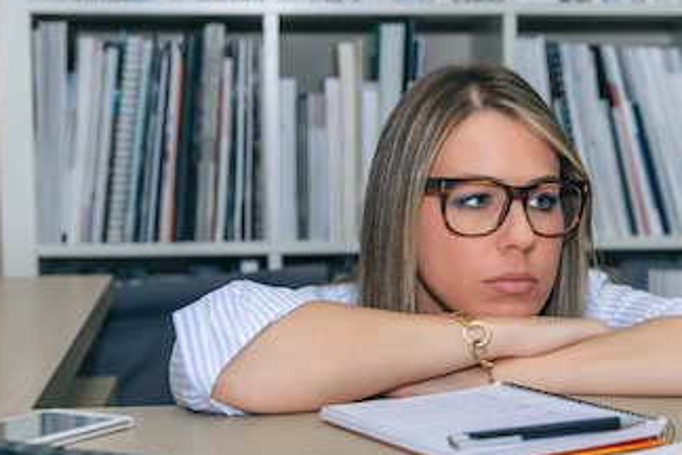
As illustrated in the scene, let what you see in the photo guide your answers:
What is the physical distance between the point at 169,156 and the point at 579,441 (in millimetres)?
1568

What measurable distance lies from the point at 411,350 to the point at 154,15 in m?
1.31

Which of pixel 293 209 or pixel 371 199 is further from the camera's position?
pixel 293 209

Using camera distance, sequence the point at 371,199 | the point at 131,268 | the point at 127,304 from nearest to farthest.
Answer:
1. the point at 371,199
2. the point at 127,304
3. the point at 131,268

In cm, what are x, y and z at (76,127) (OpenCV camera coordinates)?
(-45, -17, 242)

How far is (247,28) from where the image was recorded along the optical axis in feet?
8.47

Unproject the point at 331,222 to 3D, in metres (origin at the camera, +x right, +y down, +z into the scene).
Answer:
(-0.02, -0.01, 2.44)

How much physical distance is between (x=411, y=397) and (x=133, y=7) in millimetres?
1319

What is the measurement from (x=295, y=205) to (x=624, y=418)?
1497 mm

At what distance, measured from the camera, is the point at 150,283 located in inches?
86.6

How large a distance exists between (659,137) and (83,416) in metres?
1.58

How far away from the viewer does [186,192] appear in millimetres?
2417

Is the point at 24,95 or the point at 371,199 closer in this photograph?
the point at 371,199

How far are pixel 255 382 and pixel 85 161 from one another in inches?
51.5

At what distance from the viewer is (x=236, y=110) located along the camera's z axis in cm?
242

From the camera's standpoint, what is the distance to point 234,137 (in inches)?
95.1

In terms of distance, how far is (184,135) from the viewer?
7.93 ft

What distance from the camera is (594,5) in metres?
2.39

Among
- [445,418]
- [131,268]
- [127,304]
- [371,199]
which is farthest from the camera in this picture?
[131,268]

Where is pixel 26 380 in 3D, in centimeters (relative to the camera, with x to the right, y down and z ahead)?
(-31, 15, 137)

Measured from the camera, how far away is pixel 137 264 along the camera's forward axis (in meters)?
2.61

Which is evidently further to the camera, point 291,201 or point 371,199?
point 291,201

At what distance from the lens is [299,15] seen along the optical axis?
7.85ft
